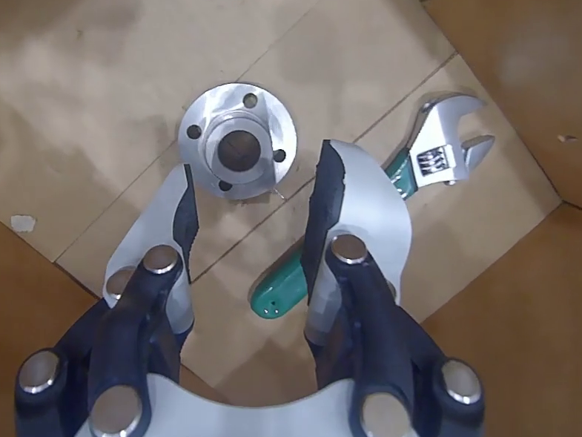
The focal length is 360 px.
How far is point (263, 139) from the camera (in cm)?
16.8
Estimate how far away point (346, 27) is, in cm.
16.4
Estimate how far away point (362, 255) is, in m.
0.086
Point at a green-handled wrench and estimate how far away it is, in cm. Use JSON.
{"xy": [435, 154], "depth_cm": 17.2}
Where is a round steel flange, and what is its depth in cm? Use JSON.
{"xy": [237, 133], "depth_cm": 16.8}
